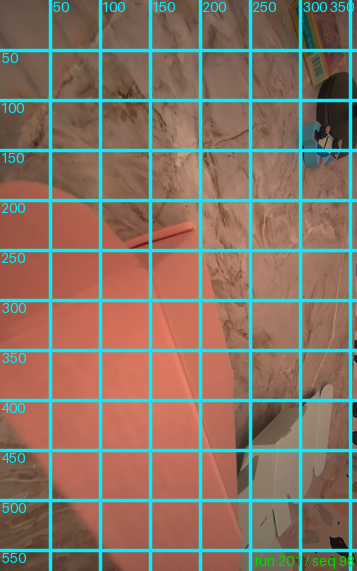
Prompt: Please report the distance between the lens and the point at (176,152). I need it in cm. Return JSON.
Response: {"result_cm": 18.2}

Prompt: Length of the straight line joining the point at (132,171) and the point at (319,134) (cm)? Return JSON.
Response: {"result_cm": 26.2}

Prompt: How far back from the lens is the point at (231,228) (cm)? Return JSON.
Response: {"result_cm": 22.7}

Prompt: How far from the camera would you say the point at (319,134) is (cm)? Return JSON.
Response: {"result_cm": 26.7}

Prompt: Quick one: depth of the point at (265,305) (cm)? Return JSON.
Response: {"result_cm": 27.7}

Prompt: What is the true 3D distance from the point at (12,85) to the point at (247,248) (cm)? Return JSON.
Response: {"result_cm": 22.9}

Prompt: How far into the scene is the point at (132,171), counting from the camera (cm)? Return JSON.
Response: {"result_cm": 16.3}

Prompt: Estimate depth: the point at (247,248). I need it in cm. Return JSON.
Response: {"result_cm": 24.4}

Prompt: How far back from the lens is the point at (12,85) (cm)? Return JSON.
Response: {"result_cm": 12.0}

